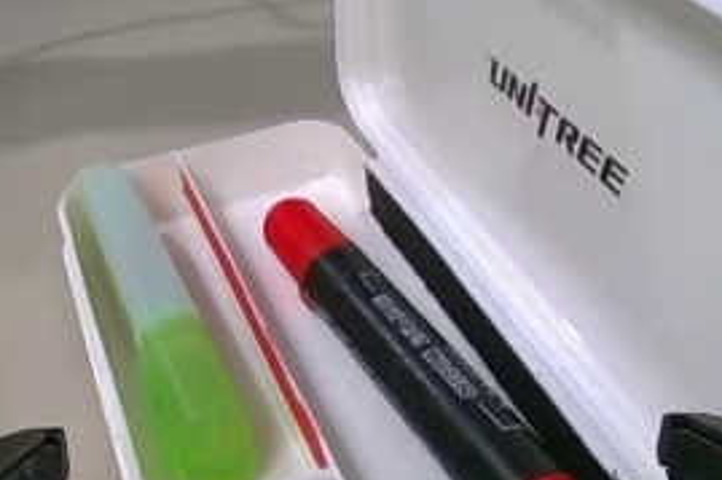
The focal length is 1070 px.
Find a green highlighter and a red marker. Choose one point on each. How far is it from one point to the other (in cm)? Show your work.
Green highlighter: pixel (199, 414), depth ~ 21.6 cm
Red marker: pixel (479, 441), depth ~ 20.6 cm
Offset across the image ~ 5.5 cm
Depth offset = 21.6 - 20.6 = 1.0 cm
Straight-line distance = sqrt(offset across the image**2 + depth offset**2) = sqrt(5.5**2 + 1.0**2) = 5.6 cm
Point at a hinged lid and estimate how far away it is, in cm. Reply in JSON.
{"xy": [688, 186], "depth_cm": 16.6}
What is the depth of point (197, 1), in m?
0.431
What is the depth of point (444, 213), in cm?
26.2
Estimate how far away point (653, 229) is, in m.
0.179
